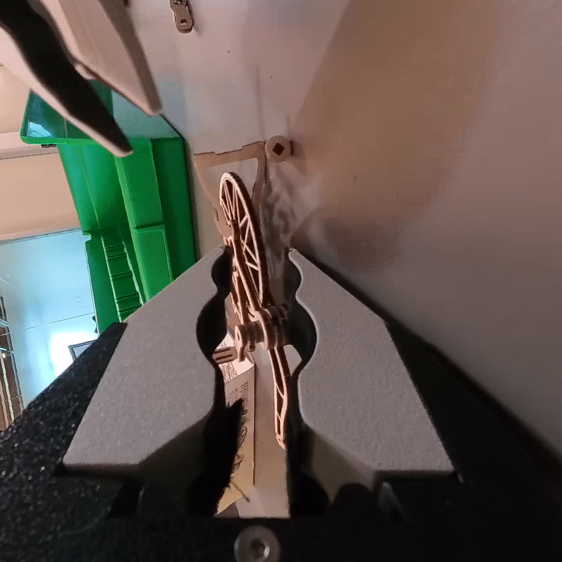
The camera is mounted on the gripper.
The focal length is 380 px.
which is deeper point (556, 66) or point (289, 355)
point (289, 355)

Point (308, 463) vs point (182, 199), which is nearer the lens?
point (308, 463)

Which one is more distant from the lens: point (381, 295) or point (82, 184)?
point (82, 184)

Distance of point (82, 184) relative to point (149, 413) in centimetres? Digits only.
52.1

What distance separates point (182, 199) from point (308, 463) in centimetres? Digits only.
25.5

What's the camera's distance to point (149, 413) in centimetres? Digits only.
7.0

